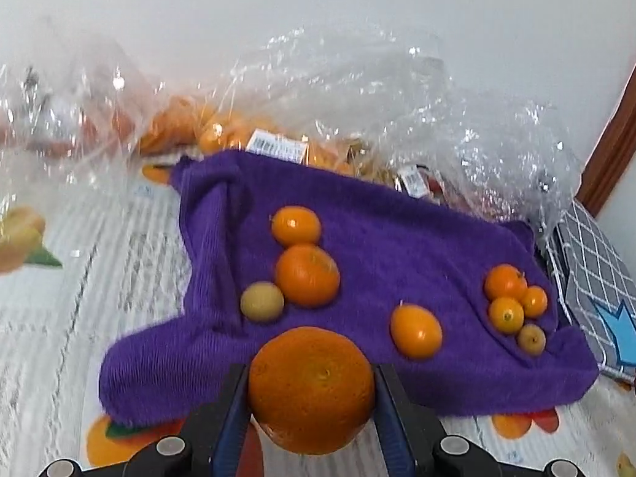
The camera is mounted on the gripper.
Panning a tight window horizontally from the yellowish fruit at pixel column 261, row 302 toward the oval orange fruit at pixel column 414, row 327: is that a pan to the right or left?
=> right
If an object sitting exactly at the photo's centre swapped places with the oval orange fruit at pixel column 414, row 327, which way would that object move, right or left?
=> right
